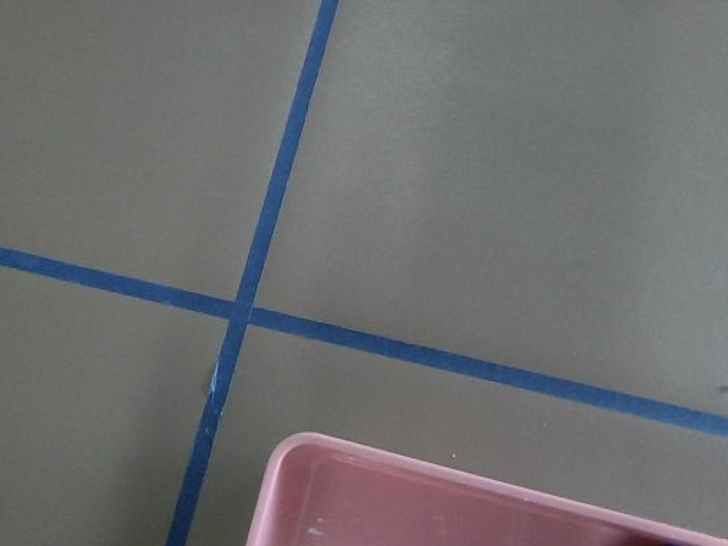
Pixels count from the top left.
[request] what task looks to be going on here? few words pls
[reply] Unclear, maybe reaching toward a container
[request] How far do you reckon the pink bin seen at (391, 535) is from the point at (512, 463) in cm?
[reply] 7.2
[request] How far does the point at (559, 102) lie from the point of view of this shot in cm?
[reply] 39.2
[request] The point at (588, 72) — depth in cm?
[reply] 39.7
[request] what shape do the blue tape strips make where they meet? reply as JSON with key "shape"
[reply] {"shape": "cross"}
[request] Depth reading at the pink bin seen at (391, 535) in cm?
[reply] 33.2
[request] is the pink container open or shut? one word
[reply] Open
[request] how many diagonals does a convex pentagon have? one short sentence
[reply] A convex pentagon has five diagonals.
